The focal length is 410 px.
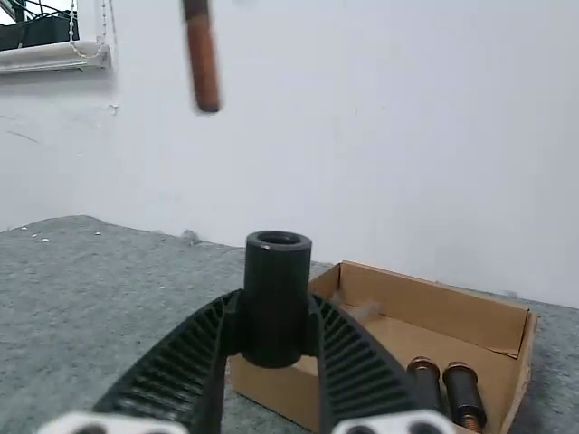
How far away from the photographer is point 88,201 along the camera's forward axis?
0.731 m

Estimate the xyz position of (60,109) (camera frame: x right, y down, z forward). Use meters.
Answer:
(-0.404, -0.184, 0.696)

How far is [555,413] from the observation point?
25.6 cm

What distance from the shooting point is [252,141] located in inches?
21.53

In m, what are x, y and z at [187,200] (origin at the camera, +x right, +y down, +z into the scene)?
(-0.170, -0.027, 0.629)

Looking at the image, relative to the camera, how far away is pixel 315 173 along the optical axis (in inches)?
20.35

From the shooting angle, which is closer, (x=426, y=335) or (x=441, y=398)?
(x=441, y=398)

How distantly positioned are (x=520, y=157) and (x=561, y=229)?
8.2 centimetres

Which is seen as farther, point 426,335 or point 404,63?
point 404,63

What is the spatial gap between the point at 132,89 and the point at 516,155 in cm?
52.7

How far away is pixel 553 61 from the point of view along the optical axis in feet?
1.236

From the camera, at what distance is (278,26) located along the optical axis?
0.491 m

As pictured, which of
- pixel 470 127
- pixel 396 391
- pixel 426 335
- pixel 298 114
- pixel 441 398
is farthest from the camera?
pixel 298 114

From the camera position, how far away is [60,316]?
1.235ft

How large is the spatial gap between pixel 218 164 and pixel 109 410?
52.4 centimetres

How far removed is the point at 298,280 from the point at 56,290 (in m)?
0.412

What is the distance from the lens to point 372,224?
50.1 cm

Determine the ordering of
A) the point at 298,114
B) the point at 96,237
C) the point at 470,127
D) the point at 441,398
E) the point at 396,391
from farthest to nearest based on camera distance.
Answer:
the point at 96,237 → the point at 298,114 → the point at 470,127 → the point at 441,398 → the point at 396,391

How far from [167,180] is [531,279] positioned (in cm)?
50.9

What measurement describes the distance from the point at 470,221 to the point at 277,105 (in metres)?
0.270

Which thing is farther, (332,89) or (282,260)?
(332,89)

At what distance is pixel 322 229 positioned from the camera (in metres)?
0.533

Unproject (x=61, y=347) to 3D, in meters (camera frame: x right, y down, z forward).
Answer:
(-0.188, 0.103, 0.324)
